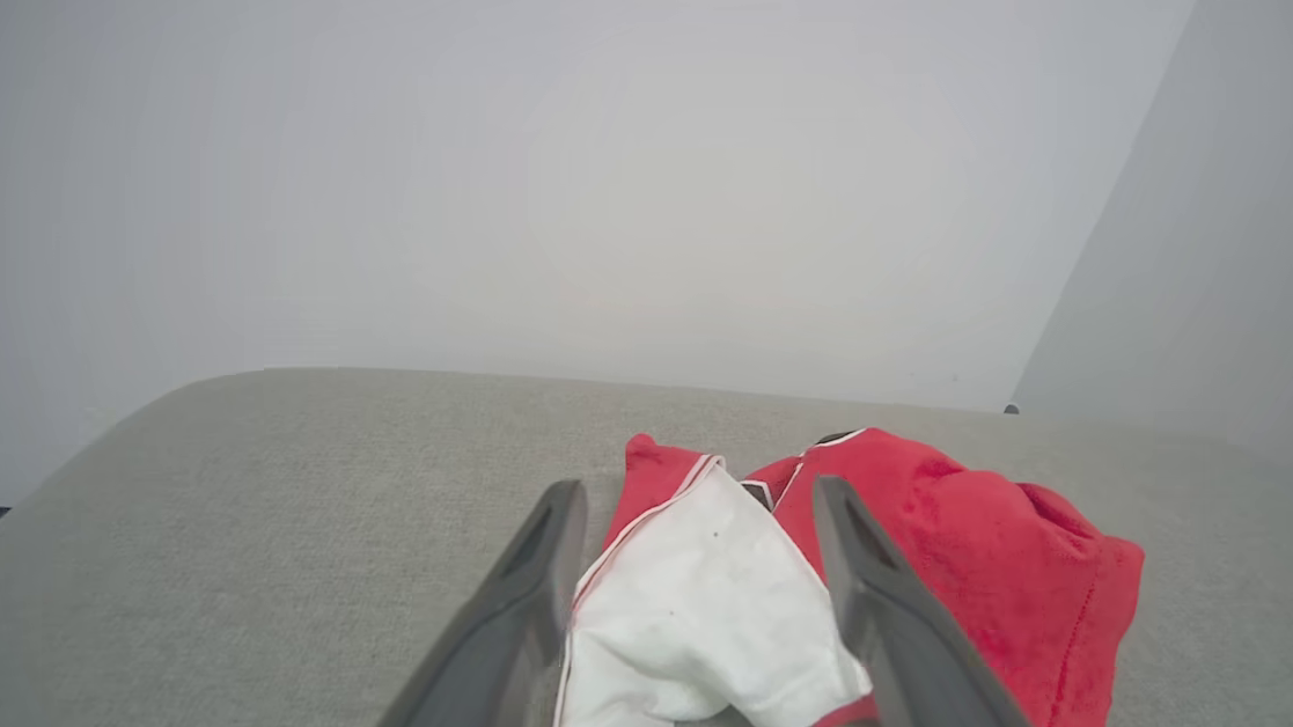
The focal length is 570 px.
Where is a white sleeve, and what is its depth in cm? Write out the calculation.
Pixel: (697, 608)
Endpoints: (558, 689), (809, 565)
Span in pixels = √((809 − 558)² + (689 − 565)²) = 280 px
Actual span ≈ 9.8 cm
Distance from the camera = focal length × actual span / span in pixels = 570 × 9.8 / 280 = 19.9 cm
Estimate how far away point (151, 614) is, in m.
0.248
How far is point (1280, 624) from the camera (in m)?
0.299
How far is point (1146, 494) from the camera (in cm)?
38.5
